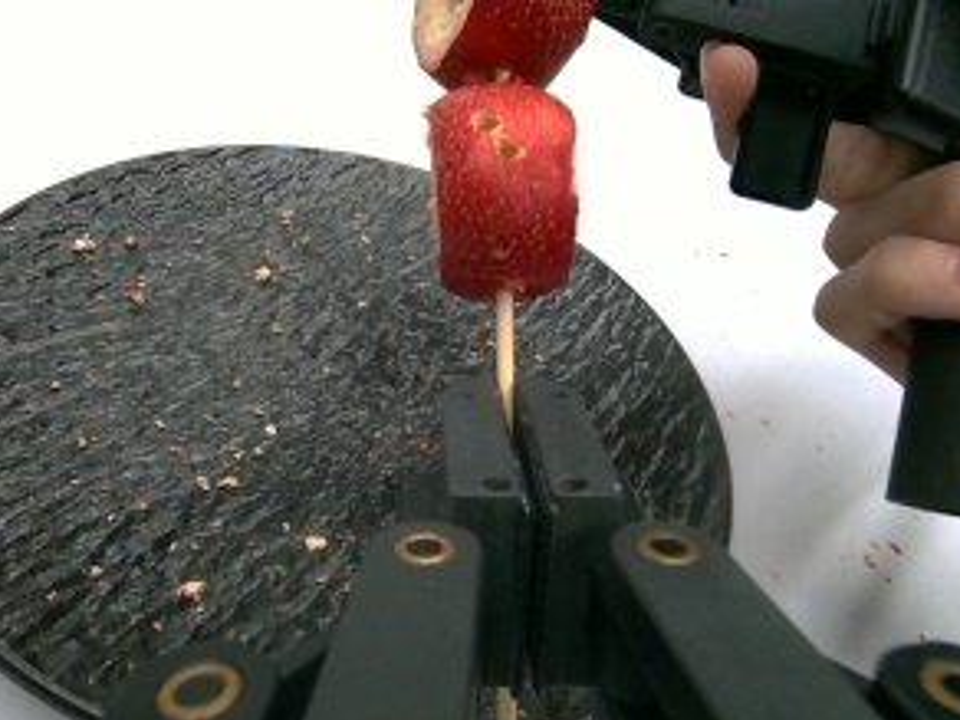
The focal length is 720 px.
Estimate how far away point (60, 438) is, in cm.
15.9
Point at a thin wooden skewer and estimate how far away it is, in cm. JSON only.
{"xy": [504, 366], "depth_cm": 10.9}
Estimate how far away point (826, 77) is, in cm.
14.8
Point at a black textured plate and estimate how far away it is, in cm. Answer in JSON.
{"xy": [182, 343], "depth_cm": 19.2}
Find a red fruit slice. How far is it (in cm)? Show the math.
Pixel: (501, 123)
Endpoints: (499, 83), (508, 287)
Apparent span = sqrt((508 - 499)^2 + (287 - 83)^2) = 204 px
Actual span ≈ 2.7 cm
Depth = focal length * actual span / apparent span = 720 * 2.7 / 204 = 9.5 cm
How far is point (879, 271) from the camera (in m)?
0.136
